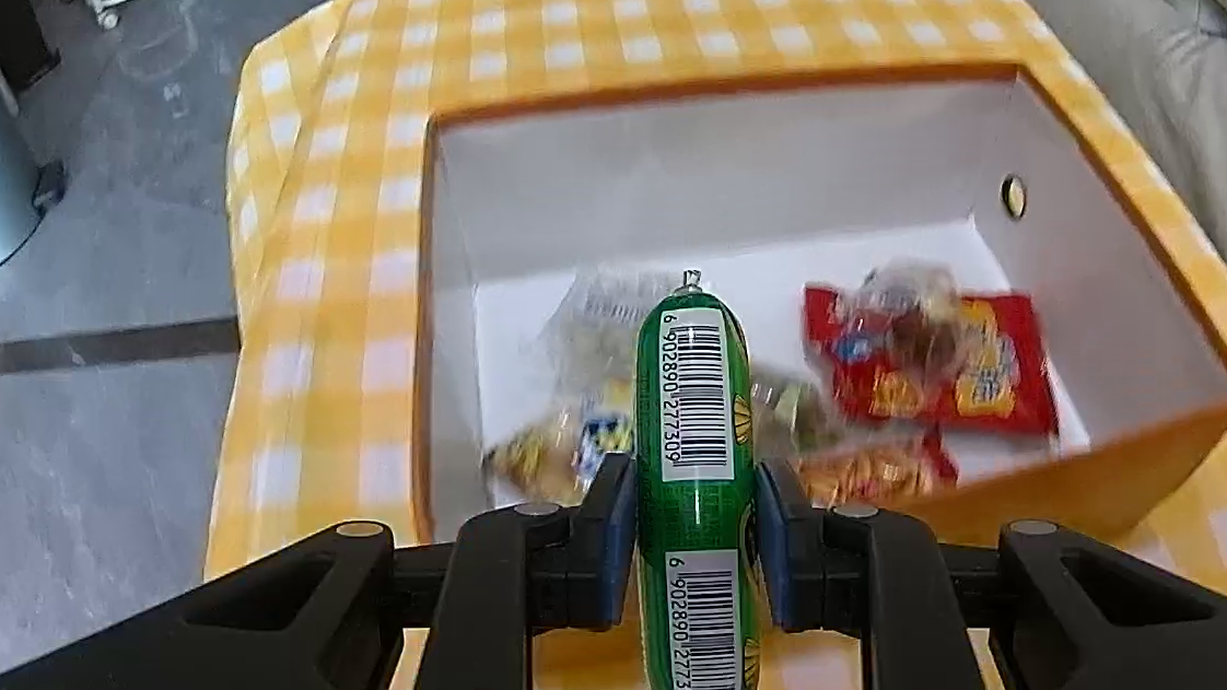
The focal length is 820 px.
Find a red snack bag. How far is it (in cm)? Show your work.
Location: (910, 349)
Endpoints: (926, 423), (937, 272)
Span in the image = sqrt((937 - 926)^2 + (423 - 272)^2) = 151 px
Physical span ≈ 6.7 cm
Depth = focal length * physical span / span in the image = 820 * 6.7 / 151 = 36.4 cm
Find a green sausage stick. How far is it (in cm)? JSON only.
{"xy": [691, 370], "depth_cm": 14.6}
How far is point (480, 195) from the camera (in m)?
0.377
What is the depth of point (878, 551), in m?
0.092
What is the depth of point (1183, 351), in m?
0.293
